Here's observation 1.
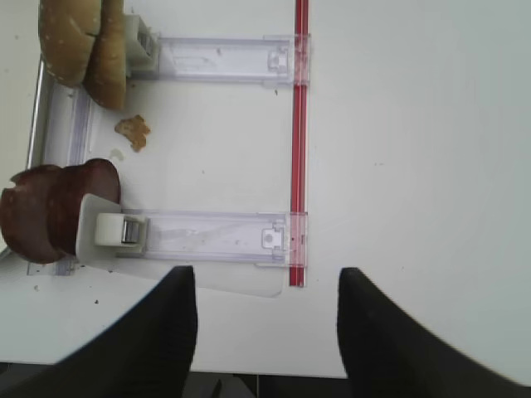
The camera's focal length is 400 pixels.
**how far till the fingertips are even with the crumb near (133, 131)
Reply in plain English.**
About 19.7 cm.

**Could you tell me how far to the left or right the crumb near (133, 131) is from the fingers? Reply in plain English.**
My estimate is 9.8 cm to the left.

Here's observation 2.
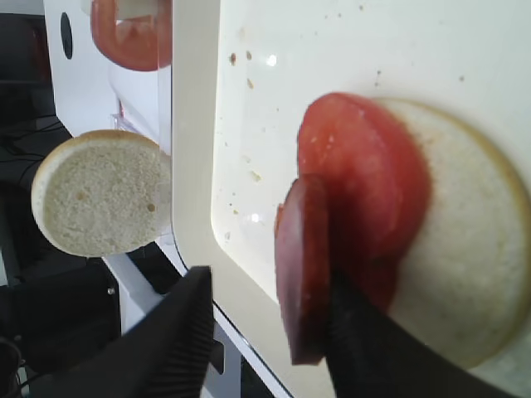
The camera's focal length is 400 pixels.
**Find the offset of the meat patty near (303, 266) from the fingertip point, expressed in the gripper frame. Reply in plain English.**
Should be 0.9 cm to the right, 1.7 cm up and 0.9 cm back.

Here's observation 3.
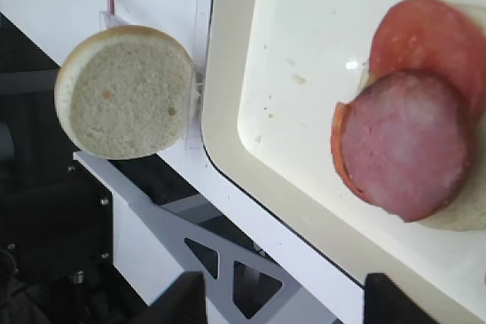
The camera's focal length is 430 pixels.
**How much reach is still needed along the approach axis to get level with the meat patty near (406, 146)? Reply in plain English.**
Around 6.2 cm to go.

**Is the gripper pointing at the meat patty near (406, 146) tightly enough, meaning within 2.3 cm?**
Nope

